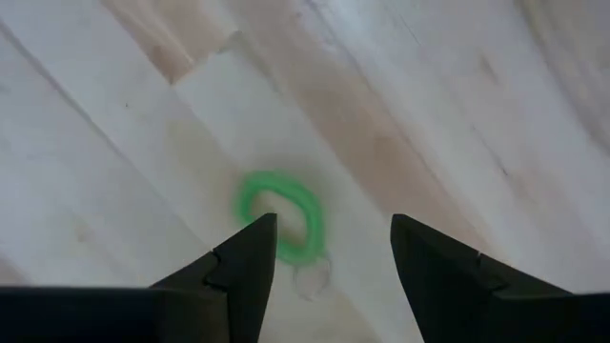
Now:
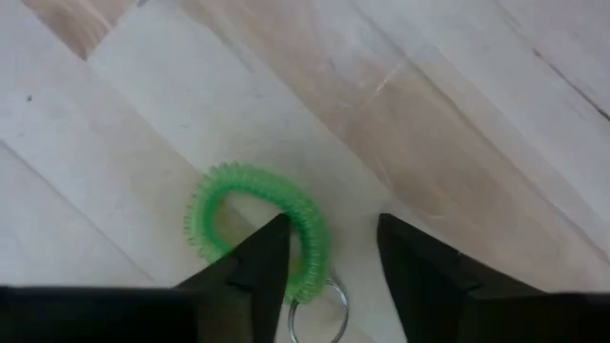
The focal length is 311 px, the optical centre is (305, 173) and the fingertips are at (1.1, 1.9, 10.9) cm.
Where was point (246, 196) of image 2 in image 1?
[271, 194]
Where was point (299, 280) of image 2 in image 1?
[304, 252]
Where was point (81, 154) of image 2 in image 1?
[160, 150]
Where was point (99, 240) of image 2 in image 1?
[169, 214]
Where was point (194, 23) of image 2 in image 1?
[252, 71]
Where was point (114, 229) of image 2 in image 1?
[181, 207]
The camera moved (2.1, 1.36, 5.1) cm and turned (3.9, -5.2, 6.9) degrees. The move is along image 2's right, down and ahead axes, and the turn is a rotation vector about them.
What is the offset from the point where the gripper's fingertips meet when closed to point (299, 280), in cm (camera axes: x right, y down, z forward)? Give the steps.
Match in image 1: (304, 252)
Lens distortion: small
Corrected for the turn = (304, 252) rotated by (-3.9, 5.2, -6.9) degrees = (344, 273)
Disparity in x = 344 - 299 = 45 px
Pixels from centre = 344 - 305 = 39 px
Depth = (focal length · move right - pixels from centre · move ahead) / disparity = (311 · 2.1 - 39 · 5.1) / 45 = (653.1 - 198.9) / 45 = 454.2 / 45 = 10.1 cm
Right of the camera = (x - centre x) · depth / focal length = (299 - 305) · 10.1 / 311 = -0.2 cm
Down from the camera = (y - centre y) · depth / focal length = (280 - 173) · 10.1 / 311 = 3.5 cm
Offset = (right, down, depth) - fingertips = (-0.2, 3.5, 10.1) - (1.1, 1.9, 10.9) = (-1.3, 1.6, -0.8) cm
Would closing now pinch that exact spot? maybe
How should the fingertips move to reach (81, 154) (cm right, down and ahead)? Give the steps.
Match in image 1: (160, 150)
Lens distortion: small
Corrected for the turn = (160, 150) rotated by (-3.9, 5.2, -6.9) degrees = (193, 187)
Disparity in x = 193 - 81 = 112 px
Pixels from centre = 193 - 305 = -112 px
Depth = (focal length · move right - pixels from centre · move ahead) / disparity = (311 · 2.1 - (-112) · 5.1) / 112 = (653.1 - (-571.2)) / 112 = 1224.3 / 112 = 10.9 cm
Right of the camera = (x - centre x) · depth / focal length = (81 - 305) · 10.9 / 311 = -7.9 cm
Down from the camera = (y - centre y) · depth / focal length = (154 - 173) · 10.9 / 311 = -0.7 cm
Offset = (right, down, depth) - fingertips = (-7.9, -0.7, 10.9) - (1.1, 1.9, 10.9) = (-9.0, -2.6, 0.0) cm
Would closing now pinch that exact spot? no
